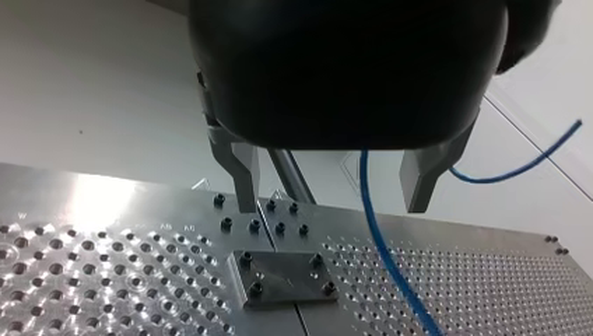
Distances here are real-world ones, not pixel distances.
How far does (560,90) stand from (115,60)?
1673 mm

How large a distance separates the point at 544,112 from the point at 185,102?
1.373 meters

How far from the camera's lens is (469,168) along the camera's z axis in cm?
153.3

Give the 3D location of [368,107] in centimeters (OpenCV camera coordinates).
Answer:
(1.3, -1.4, 8.2)

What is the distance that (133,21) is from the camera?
6.736 ft

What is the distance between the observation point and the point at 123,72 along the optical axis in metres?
1.708

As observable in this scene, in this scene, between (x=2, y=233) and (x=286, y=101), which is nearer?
(x=286, y=101)

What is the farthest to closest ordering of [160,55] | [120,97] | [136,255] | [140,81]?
1. [160,55]
2. [140,81]
3. [120,97]
4. [136,255]

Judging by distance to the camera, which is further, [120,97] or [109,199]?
[120,97]

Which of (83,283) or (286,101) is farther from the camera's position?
(83,283)

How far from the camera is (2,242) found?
0.267 meters

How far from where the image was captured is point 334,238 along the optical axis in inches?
18.18

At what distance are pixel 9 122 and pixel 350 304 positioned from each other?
4.067 ft

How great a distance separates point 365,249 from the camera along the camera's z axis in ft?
1.576

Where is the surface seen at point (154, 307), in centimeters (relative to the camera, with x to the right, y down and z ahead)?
(-10.0, 8.6, 29.1)

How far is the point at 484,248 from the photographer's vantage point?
0.650 m

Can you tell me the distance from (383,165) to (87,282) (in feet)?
5.608

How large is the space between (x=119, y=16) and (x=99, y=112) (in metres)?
0.800

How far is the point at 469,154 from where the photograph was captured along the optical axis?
154.3cm

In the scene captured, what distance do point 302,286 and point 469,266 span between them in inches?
12.10

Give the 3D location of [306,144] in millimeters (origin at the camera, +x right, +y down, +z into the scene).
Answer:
(1, -8, 90)

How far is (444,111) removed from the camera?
83 millimetres

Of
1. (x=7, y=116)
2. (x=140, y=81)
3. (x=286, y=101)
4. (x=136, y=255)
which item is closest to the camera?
(x=286, y=101)
